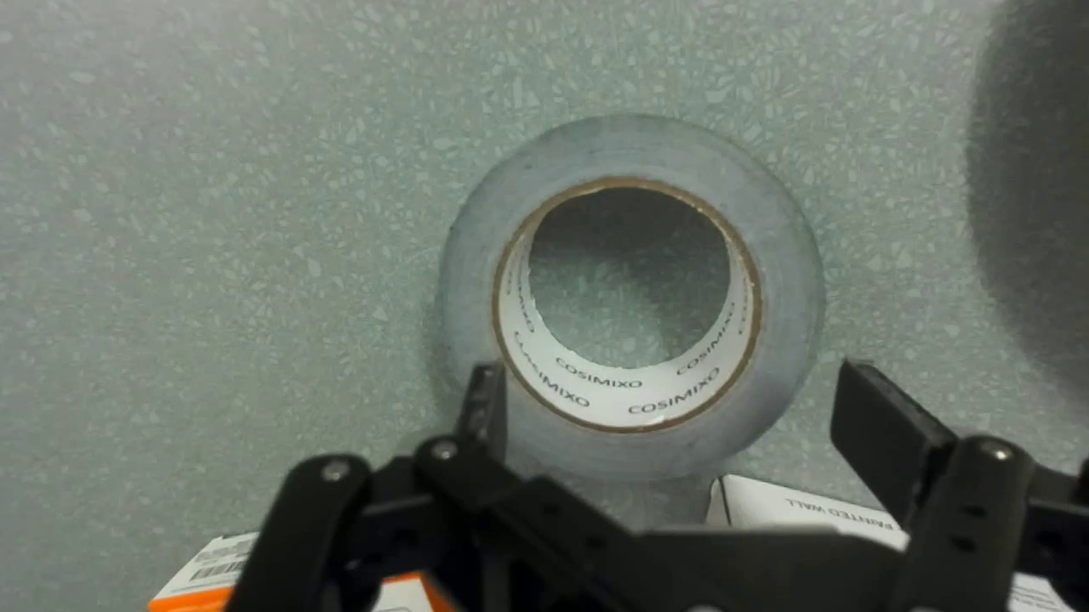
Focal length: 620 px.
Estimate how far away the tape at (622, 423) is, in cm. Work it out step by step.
Actual size ~ 11.6 cm
Opposite edges: (439, 297), (823, 297)
Size in the image = 823 - 439 = 384 px
Distance from the camera = focal length * actual size / size in the image = 620 * 11.6 / 384 = 18.7 cm
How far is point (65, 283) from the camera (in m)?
0.281
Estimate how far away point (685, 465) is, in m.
0.197
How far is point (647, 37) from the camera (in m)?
0.216
